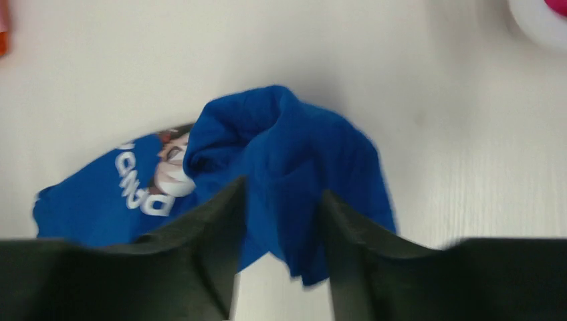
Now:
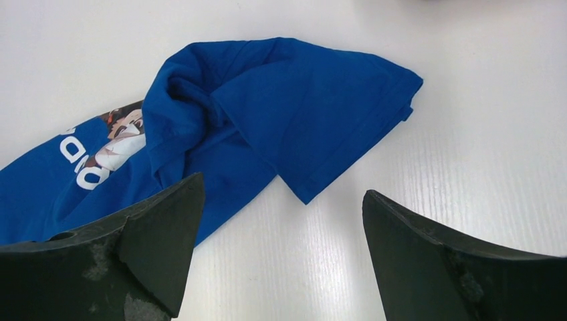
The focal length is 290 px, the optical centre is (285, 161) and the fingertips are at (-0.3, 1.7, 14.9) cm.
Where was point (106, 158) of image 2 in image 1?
[170, 185]
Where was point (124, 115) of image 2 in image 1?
[178, 135]
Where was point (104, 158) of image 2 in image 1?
[169, 186]
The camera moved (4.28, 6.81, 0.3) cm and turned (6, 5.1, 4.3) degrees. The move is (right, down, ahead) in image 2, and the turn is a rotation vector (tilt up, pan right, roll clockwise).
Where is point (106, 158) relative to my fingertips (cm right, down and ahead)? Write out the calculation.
In image 1: (170, 185)
Lens distortion: small
With the camera's turn undone = (170, 185) rotated by (-6, -5.1, -4.3) degrees = (140, 228)
Shift in y = 228 - 158 = 70 px
Pixels from centre = 228 - 161 = 67 px
Depth = (focal length * move down - pixels from centre * move ahead) / shift = (290 * 6.81 - 67 * 0.3) / 70 = (1974.9 - 20.1) / 70 = 1954.8 / 70 = 27.9 cm
Right of the camera ≈ -17.4 cm
Down from the camera ≈ -0.3 cm
From the fingertips = (right, down, depth) - fingertips = (-17.4, -0.3, 27.9) - (-0.3, 1.7, 14.9) = (-17.1, -2.0, 13.0) cm
Would the fingertips close on that exact spot? no
